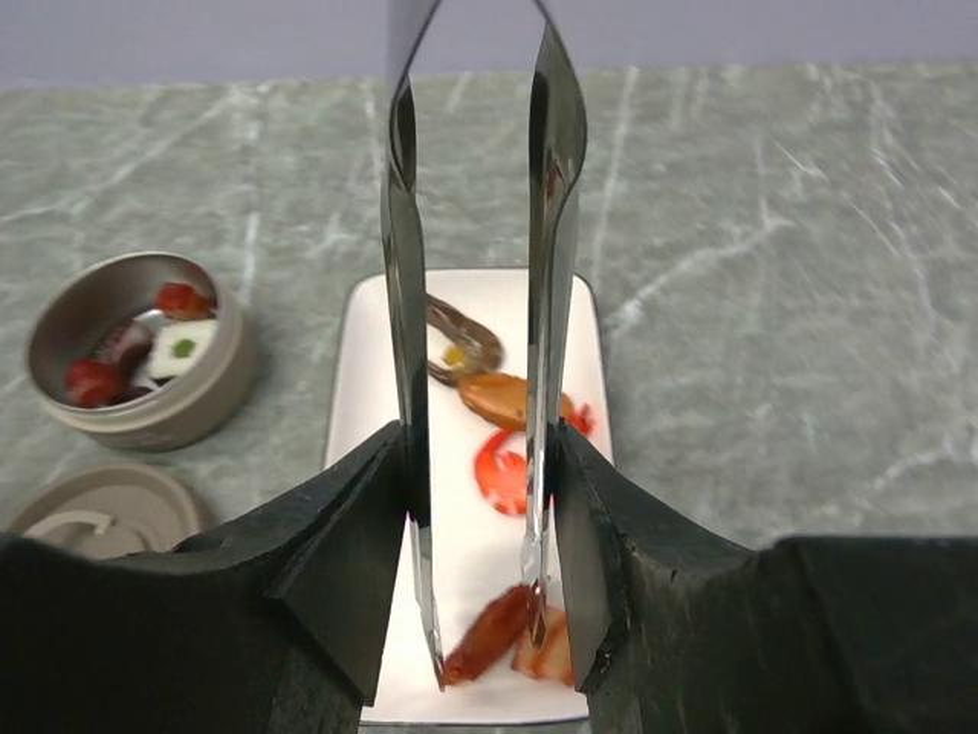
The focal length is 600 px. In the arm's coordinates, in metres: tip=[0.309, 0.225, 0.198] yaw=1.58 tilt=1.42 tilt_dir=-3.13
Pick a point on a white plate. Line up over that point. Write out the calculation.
White plate: pixel (477, 542)
Going straight down, the gripper lands at: (507, 585)
Offset right in the picture: about -0.016 m
Offset up in the picture: about 0.022 m
Picture right, in the arm's axes = (cos(yaw), sin(yaw)) = (cos(1.58), sin(1.58)) = (-0.009, 1.000)
Picture up, in the arm's axes = (-sin(yaw), cos(yaw)) = (-1.000, -0.009)
Move = offset right * picture right + offset up * picture up = -0.016 * (-0.009, 1.000) + 0.022 * (-1.000, -0.009) = (-0.022, -0.016) m
Target = tip + move = (0.309, 0.225) + (-0.022, -0.016) = (0.287, 0.209) m
Length of the move = sqrt((-0.022)^2 + (-0.016)^2) = 0.027 m
Lined up to begin with (within 0.02 m)? 0.027 >= 0.02, so no
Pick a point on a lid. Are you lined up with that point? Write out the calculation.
Lid: pixel (113, 511)
Going straight down, the gripper lands at: (507, 585)
Offset right in the picture: about -0.215 m
Offset up in the picture: about 0.036 m
Picture right, in the arm's axes = (cos(yaw), sin(yaw)) = (cos(1.58), sin(1.58)) = (-0.009, 1.000)
Picture up, in the arm's axes = (-sin(yaw), cos(yaw)) = (-1.000, -0.009)
Move = offset right * picture right + offset up * picture up = -0.215 * (-0.009, 1.000) + 0.036 * (-1.000, -0.009) = (-0.034, -0.215) m
Target = tip + move = (0.309, 0.225) + (-0.034, -0.215) = (0.275, 0.010) m
Length of the move = sqrt((-0.034)^2 + (-0.215)^2) = 0.218 m
Lined up (within 0.02 m)? 0.218 >= 0.02, so no
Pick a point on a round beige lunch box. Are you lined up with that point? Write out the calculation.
Round beige lunch box: pixel (113, 294)
Going straight down, the gripper lands at: (507, 585)
Offset right in the picture: about -0.243 m
Offset up in the picture: about 0.165 m
Picture right, in the arm's axes = (cos(yaw), sin(yaw)) = (cos(1.58), sin(1.58)) = (-0.009, 1.000)
Picture up, in the arm's axes = (-sin(yaw), cos(yaw)) = (-1.000, -0.009)
Move = offset right * picture right + offset up * picture up = -0.243 * (-0.009, 1.000) + 0.165 * (-1.000, -0.009) = (-0.163, -0.244) m
Target = tip + move = (0.309, 0.225) + (-0.163, -0.244) = (0.146, -0.019) m
Length of the move = sqrt((-0.163)^2 + (-0.244)^2) = 0.293 m
Lined up (within 0.02 m)? 0.293 >= 0.02, so no
